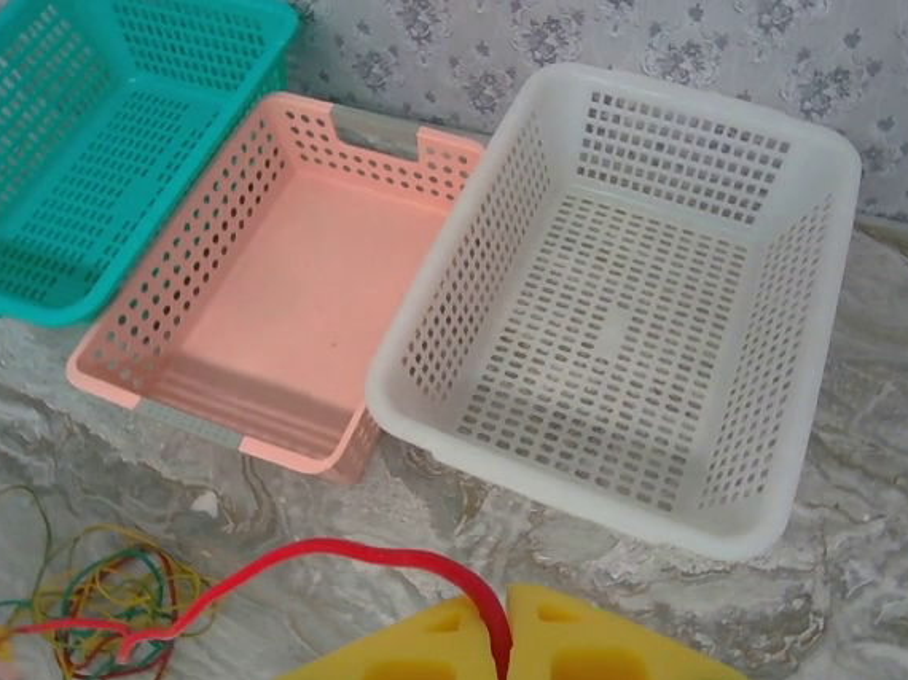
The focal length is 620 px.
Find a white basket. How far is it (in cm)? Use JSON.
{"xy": [604, 349], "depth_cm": 50.6}
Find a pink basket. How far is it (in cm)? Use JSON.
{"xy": [242, 333], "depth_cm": 52.2}
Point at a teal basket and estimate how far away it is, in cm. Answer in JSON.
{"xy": [115, 96], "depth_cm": 64.4}
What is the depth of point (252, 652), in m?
0.420
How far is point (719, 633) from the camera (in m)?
0.419
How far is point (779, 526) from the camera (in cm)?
34.4
